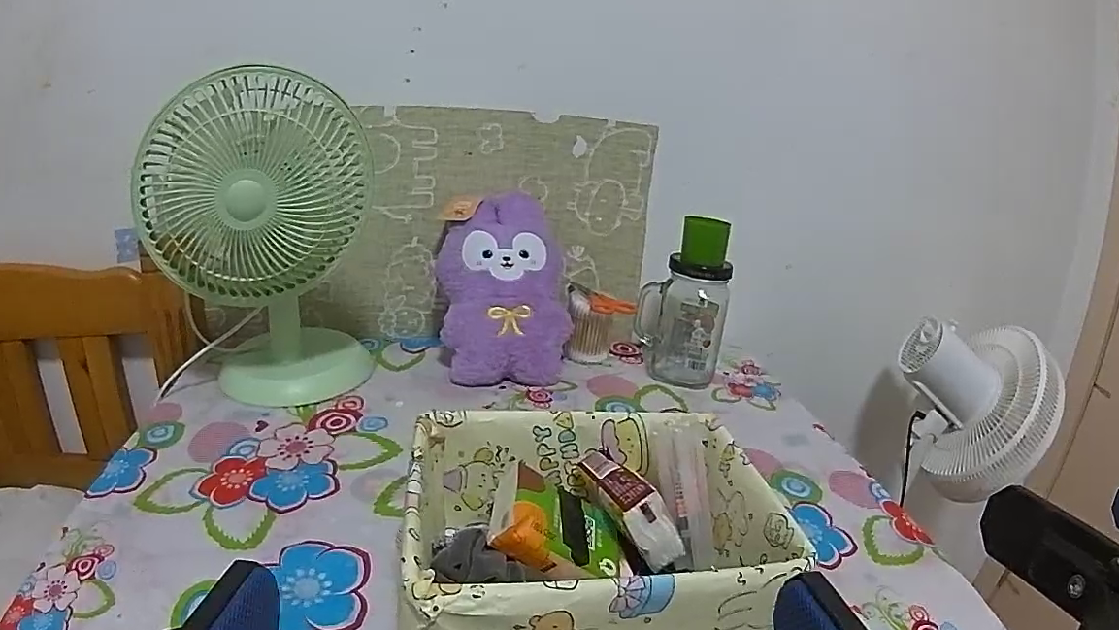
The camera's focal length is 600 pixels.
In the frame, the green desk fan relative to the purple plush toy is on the left.
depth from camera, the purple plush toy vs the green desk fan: farther
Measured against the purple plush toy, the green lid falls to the right in the image.
